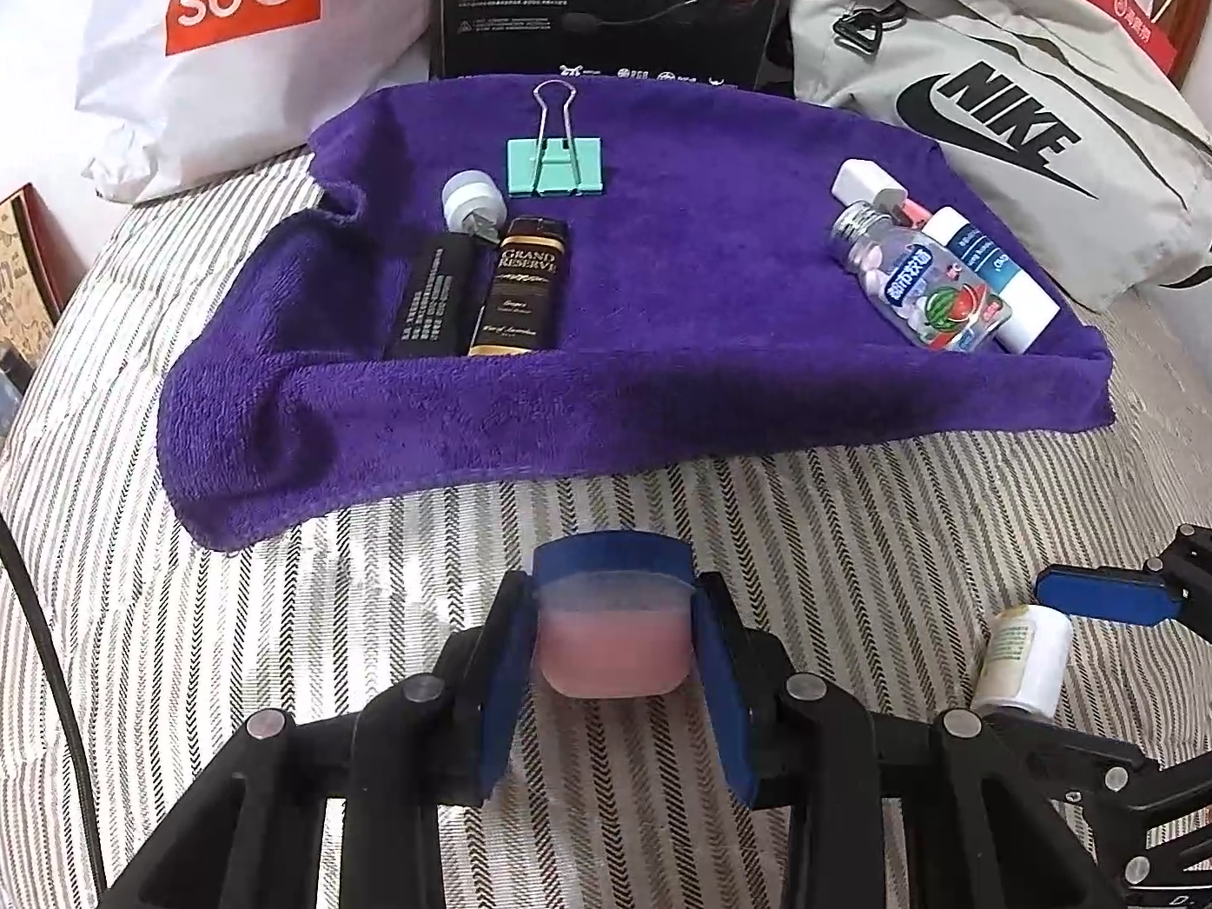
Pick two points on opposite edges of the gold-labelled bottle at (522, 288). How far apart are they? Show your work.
True size ~ 2.5 cm
Edges: (489, 283), (563, 296)
Size in pixels = sqrt((563 - 489)**2 + (296 - 283)**2) = 75 px
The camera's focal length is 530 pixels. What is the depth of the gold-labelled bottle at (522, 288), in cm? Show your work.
Depth = focal length * true size / size in pixels = 530 * 2.5 / 75 = 17.7 cm
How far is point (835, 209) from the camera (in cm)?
24.1
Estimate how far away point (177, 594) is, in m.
0.115
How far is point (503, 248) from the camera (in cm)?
17.9
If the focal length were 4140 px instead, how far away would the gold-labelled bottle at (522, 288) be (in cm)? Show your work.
Depth = focal length * true size / size in pixels = 4140 * 2.5 / 75 = 138.0 cm
